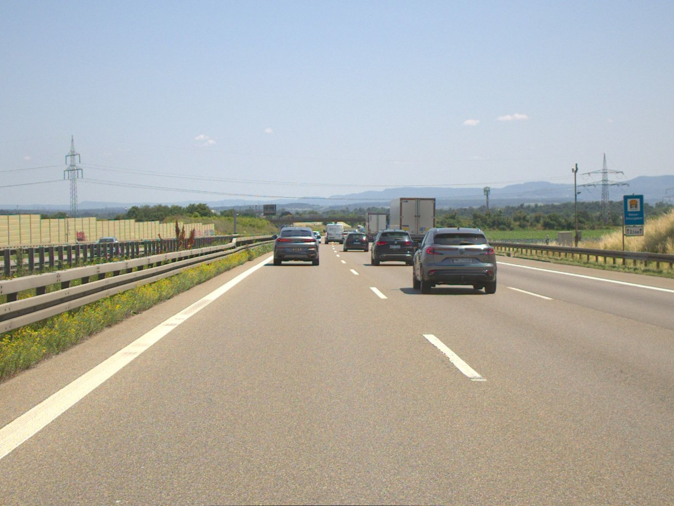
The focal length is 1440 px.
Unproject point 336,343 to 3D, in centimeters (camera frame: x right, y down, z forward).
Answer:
(-1, 117, 1887)

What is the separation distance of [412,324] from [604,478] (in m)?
13.9

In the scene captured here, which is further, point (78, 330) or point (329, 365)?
point (78, 330)

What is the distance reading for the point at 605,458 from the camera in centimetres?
972

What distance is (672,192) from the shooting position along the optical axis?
5988 cm

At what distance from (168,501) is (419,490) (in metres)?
1.48

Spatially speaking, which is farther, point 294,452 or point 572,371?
point 572,371

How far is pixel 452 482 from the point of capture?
8702 millimetres

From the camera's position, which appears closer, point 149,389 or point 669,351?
point 149,389

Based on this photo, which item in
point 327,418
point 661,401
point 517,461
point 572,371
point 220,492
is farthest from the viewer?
point 572,371

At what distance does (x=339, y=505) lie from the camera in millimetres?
7896

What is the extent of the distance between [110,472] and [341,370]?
21.6 feet

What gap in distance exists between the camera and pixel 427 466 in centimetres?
927

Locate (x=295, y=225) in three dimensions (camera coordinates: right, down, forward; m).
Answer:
(-1.76, -1.14, 60.55)

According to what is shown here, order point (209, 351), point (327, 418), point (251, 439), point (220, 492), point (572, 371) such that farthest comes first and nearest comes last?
point (209, 351), point (572, 371), point (327, 418), point (251, 439), point (220, 492)

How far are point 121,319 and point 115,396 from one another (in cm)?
940

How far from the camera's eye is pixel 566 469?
9.19m

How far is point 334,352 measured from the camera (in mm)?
17781

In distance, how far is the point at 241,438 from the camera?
10.5 metres

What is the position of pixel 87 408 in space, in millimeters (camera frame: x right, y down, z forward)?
(-2099, 1298, 12124)

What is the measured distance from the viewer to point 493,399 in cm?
1297

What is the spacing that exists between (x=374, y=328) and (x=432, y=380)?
23.8 feet

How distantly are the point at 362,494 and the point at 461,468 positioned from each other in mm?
1267
